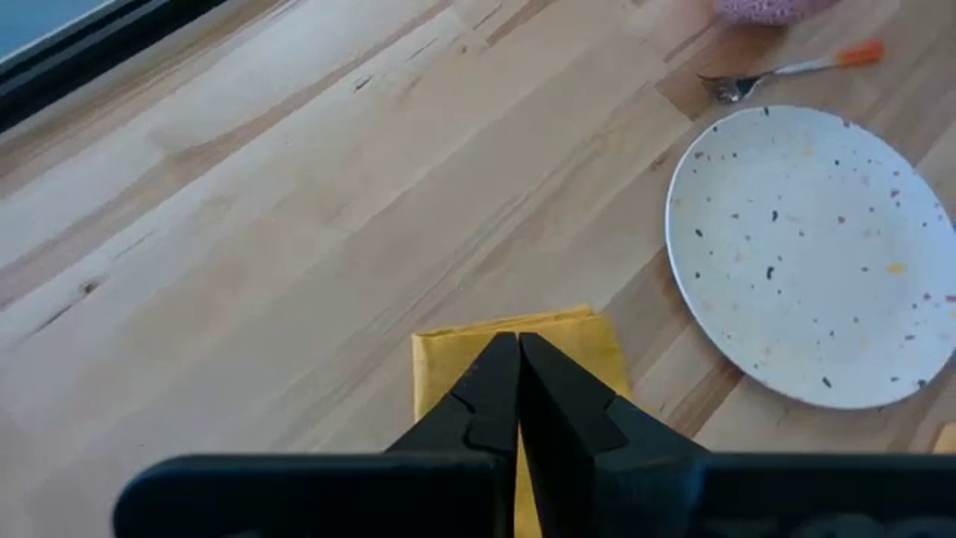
TCP advance needed to reach the orange handle	314 mm
required end effector move to reach the fork	168 mm to the right; 63 mm up; 278 mm forward
claw alignment to the orange handle	287 mm to the right; 90 mm up
